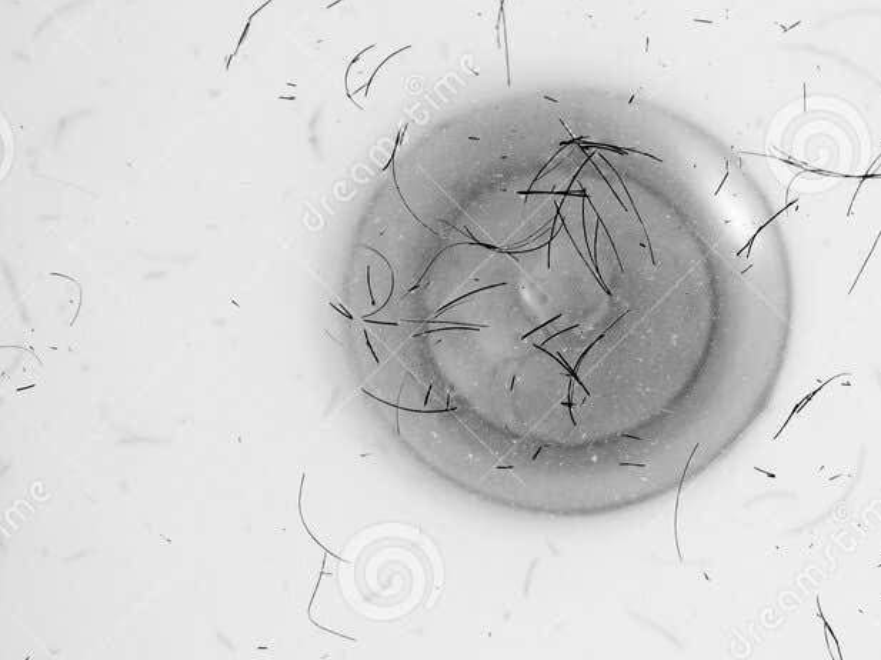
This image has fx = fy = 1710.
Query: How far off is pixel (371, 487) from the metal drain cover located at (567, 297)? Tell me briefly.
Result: About 4.0 centimetres.
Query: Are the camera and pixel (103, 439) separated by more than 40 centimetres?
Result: no
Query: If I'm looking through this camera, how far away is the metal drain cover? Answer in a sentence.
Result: That's 24.0 centimetres.
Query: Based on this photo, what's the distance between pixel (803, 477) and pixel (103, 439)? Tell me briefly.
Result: approx 10.1 centimetres
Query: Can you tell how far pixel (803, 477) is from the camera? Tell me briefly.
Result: Around 24.8 centimetres.
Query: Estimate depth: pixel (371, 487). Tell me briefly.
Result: Roughly 24.7 centimetres.
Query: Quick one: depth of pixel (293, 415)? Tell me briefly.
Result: Roughly 24.6 centimetres.
